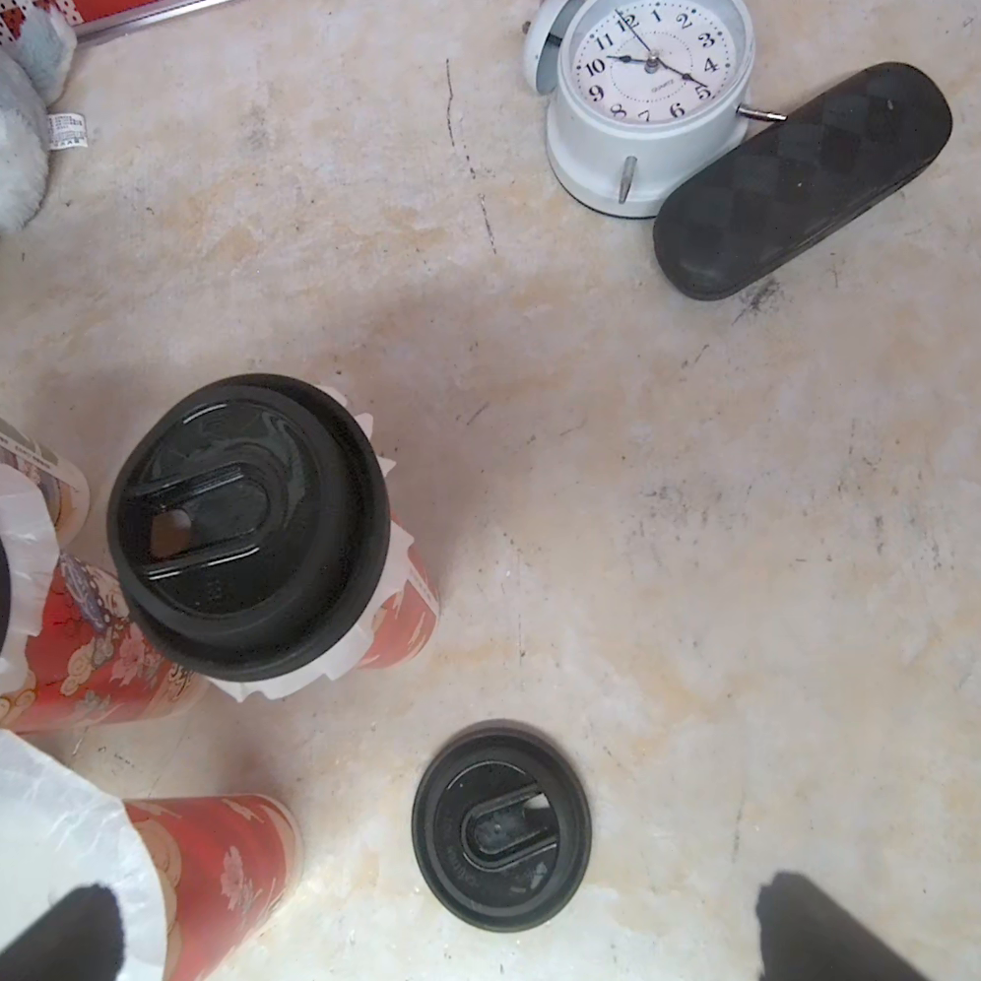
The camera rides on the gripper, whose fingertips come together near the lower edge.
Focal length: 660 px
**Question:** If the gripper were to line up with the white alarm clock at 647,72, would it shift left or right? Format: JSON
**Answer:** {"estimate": "right"}

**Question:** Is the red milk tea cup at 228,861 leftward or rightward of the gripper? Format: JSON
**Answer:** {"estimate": "left"}

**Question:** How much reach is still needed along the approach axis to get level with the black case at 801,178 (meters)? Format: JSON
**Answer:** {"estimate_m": 0.34}

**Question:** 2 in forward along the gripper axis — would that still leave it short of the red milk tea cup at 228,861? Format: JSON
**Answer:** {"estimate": true}

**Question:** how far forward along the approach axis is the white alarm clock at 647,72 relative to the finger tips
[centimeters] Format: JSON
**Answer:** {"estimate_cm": 38}

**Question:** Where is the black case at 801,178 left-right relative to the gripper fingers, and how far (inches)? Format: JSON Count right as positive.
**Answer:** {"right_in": 8}

